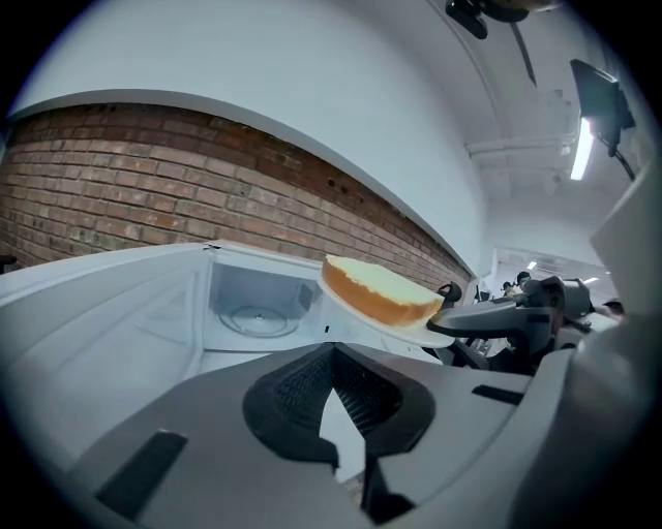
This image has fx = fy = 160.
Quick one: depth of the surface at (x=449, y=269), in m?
1.627 meters
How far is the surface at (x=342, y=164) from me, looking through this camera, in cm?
58.9 centimeters
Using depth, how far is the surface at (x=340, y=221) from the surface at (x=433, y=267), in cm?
115.9 centimeters
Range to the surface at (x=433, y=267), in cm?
136.0 centimeters
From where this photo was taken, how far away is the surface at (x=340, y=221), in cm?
73.7 centimeters
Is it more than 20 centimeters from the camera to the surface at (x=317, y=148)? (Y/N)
Y
